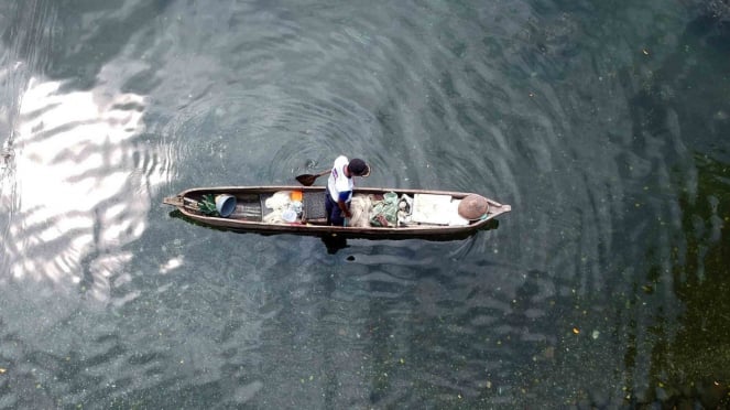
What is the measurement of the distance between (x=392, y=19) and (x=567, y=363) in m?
8.39

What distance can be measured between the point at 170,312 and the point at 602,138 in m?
9.64

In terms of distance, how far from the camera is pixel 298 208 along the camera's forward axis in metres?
10.6

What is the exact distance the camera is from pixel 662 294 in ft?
35.1

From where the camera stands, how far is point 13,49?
1248cm

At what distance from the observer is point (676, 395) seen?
9969 mm

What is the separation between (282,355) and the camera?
1013 cm

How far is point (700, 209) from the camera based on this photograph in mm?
11414

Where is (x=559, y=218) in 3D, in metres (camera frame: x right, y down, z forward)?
(3.97, 0.28, 11.29)

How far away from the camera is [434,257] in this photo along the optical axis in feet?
36.1

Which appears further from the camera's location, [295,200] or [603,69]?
[603,69]

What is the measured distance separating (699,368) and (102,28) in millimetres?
14300

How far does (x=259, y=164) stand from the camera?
11711 mm

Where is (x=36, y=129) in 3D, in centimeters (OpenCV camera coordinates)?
(-706, -162, 1194)

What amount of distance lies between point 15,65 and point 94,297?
19.0 feet

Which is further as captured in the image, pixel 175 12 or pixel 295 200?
pixel 175 12

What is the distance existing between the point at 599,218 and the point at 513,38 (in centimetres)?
461

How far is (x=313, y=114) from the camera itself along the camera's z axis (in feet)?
40.0

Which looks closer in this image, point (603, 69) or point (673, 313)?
point (673, 313)

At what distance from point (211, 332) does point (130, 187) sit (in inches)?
142

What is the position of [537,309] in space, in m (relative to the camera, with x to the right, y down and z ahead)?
(3.31, 1.99, 10.60)
